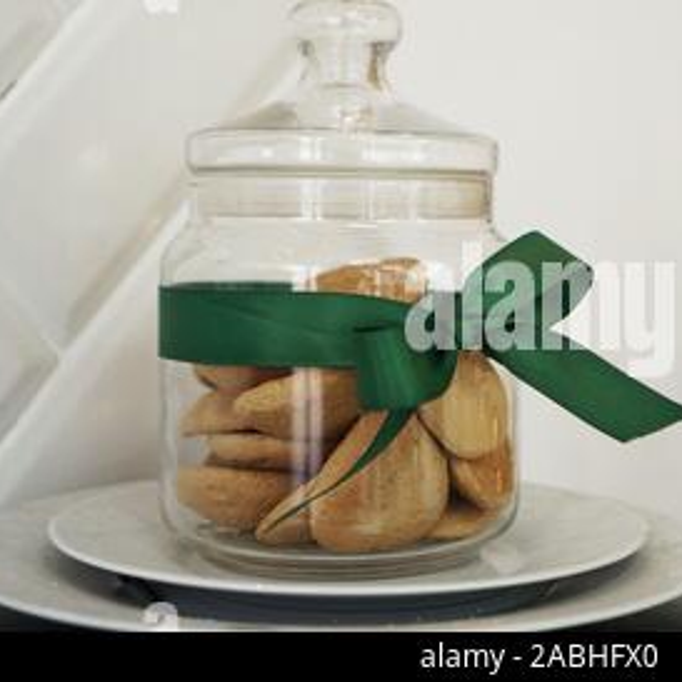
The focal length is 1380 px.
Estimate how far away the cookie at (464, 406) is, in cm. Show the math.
Edges: (499, 374), (444, 449)
True span ≈ 3.3 cm
Span in pixels = √((499 − 444)² + (449 − 374)²) = 93 px
Distance from the camera = focal length × true span / span in pixels = 1380 × 3.3 / 93 = 49.0 cm
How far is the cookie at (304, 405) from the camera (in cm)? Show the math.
Edges: (232, 409), (359, 402)
True span ≈ 4.4 cm
Span in pixels = √((359 − 232)² + (409 − 402)²) = 127 px
Distance from the camera = focal length × true span / span in pixels = 1380 × 4.4 / 127 = 47.8 cm
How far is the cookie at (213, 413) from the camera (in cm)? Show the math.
Edges: (180, 430), (246, 422)
True span ≈ 2.3 cm
Span in pixels = √((246 − 180)² + (430 − 422)²) = 66 px
Distance from the camera = focal length × true span / span in pixels = 1380 × 2.3 / 66 = 48.1 cm
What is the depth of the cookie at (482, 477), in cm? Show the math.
Edges: (493, 450), (493, 511)
True span ≈ 2.2 cm
Span in pixels = 511 − 450 = 61 px
Distance from the camera = focal length × true span / span in pixels = 1380 × 2.2 / 61 = 49.8 cm
